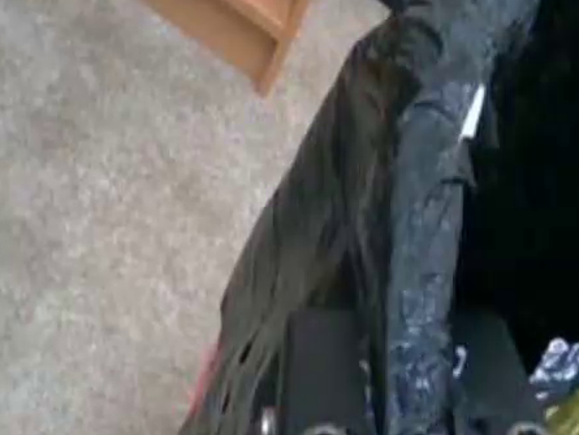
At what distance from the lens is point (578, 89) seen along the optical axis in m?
0.18

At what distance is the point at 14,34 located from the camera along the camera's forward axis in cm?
59.2

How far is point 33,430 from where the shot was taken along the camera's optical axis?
42.4cm

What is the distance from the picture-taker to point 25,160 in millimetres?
529

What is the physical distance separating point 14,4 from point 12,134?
12.1 centimetres

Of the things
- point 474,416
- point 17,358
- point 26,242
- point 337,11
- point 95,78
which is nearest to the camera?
point 474,416

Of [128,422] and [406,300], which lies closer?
[406,300]

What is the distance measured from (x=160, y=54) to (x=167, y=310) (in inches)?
9.41

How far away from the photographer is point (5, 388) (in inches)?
16.91

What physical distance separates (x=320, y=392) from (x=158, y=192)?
19.67 inches

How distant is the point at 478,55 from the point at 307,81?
67.7 cm

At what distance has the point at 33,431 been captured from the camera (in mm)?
423

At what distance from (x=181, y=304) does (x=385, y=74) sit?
1.413 feet

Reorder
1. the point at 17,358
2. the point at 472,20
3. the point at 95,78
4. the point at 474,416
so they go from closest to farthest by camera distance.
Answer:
1. the point at 474,416
2. the point at 472,20
3. the point at 17,358
4. the point at 95,78

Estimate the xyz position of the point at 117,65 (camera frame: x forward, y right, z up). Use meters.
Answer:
(0.636, -0.164, 0.108)

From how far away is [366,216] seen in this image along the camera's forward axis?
0.12 meters

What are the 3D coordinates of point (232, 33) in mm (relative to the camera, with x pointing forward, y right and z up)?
(704, -60, 146)

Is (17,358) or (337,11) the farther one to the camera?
(337,11)

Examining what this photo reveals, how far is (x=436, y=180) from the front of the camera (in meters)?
0.11

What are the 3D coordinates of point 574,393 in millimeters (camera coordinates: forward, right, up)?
(246, 115, -53)

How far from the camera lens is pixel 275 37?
0.69 metres
